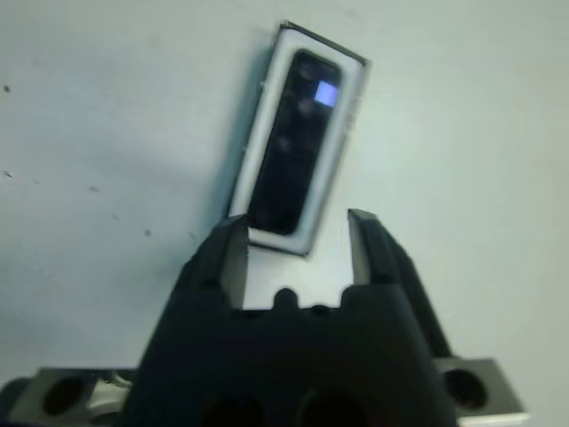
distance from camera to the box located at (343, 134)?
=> 130 millimetres.
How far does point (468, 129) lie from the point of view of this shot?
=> 176 millimetres.
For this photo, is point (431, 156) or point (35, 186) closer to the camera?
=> Point (35, 186).
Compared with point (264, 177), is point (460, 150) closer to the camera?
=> No.
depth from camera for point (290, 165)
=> 127 millimetres.
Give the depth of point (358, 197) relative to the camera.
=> 162 millimetres.
